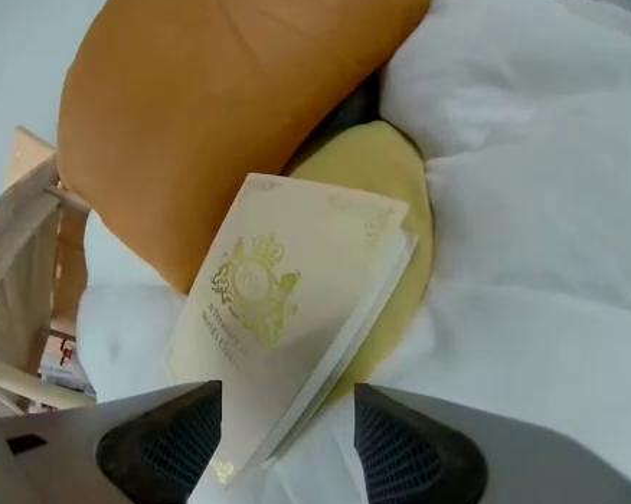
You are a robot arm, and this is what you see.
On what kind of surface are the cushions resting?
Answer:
The cushions are resting on a soft, white, padded surface.
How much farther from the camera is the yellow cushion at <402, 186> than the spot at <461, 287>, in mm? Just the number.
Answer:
46
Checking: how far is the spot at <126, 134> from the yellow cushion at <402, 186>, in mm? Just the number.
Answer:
279
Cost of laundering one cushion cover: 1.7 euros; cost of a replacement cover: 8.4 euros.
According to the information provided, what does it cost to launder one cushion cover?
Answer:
Laundering one cushion cover costs 1.7 euros.
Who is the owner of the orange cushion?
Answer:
The photo cannot show this.
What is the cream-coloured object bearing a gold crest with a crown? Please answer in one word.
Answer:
Book
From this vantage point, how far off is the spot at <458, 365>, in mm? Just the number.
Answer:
107
